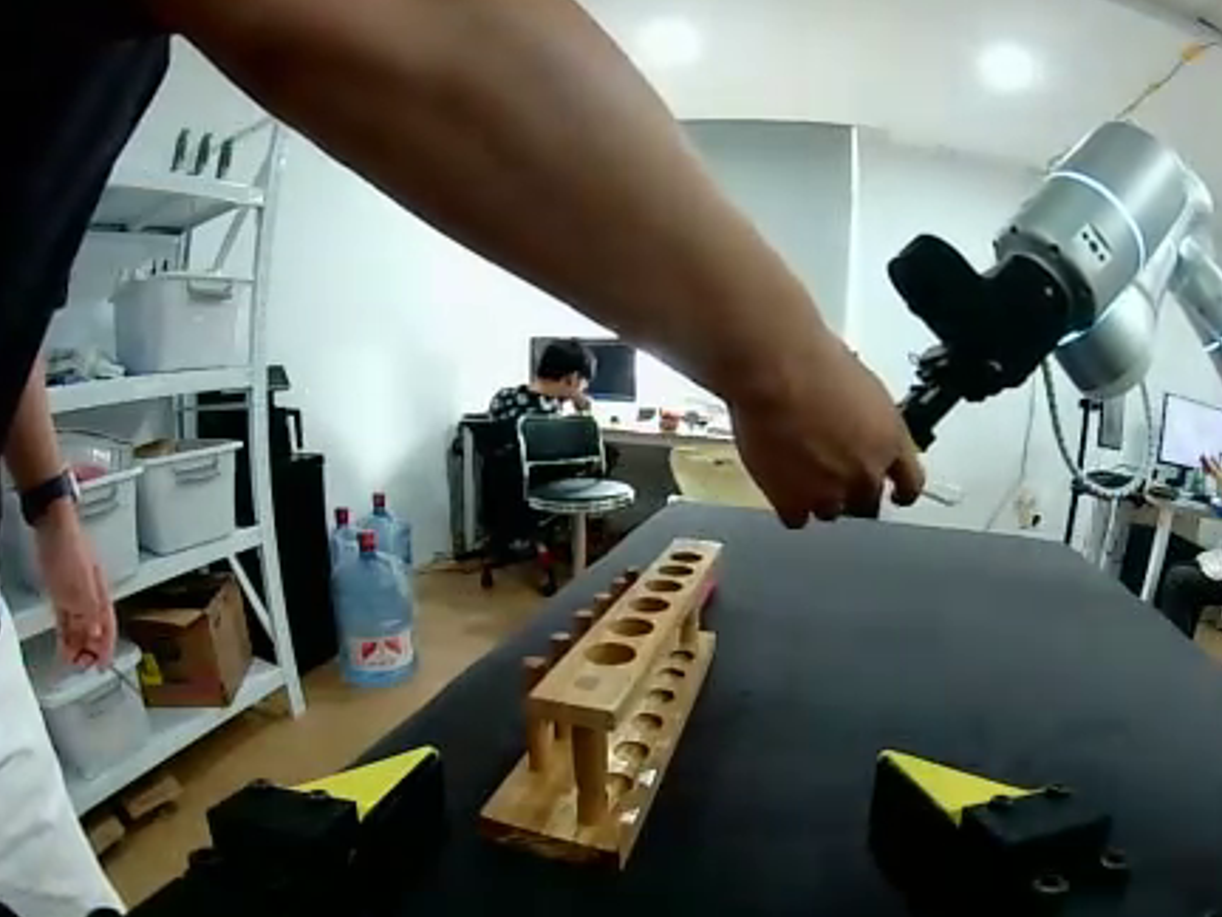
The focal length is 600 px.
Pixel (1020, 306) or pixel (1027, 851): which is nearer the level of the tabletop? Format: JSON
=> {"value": "pixel (1027, 851)"}
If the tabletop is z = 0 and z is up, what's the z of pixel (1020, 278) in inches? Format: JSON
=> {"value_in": 11.5}
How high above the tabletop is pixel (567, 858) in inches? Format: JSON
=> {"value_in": 0.0}
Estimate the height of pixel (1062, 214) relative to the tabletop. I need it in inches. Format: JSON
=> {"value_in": 13.6}
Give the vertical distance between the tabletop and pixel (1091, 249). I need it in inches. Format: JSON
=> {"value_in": 12.7}
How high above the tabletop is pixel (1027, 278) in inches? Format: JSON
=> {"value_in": 11.6}
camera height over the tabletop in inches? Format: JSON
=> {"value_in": 7.7}
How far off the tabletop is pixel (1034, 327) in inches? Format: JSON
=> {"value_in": 10.3}
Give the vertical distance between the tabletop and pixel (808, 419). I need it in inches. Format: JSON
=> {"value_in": 7.3}
